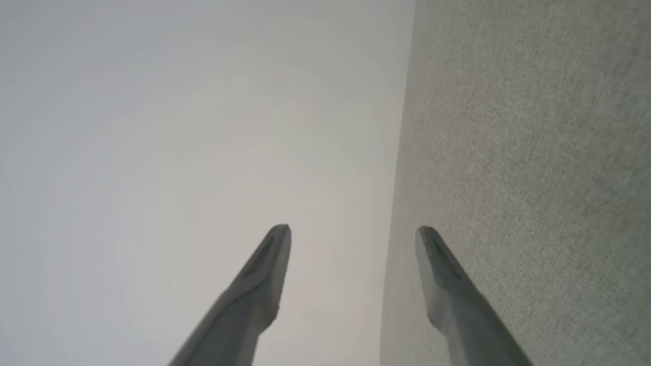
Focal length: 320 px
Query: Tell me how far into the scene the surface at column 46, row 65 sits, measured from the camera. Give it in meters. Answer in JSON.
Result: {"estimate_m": 0.455}
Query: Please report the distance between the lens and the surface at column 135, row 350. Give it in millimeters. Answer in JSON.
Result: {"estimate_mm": 646}
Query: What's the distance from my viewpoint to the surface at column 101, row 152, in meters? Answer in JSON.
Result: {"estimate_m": 0.512}
